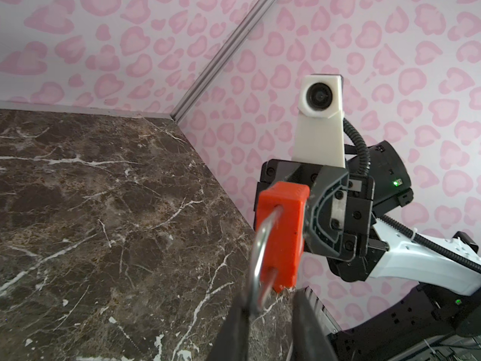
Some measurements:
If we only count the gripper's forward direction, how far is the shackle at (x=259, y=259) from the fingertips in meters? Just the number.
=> 0.01
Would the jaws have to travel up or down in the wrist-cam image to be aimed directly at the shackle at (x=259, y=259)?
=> up
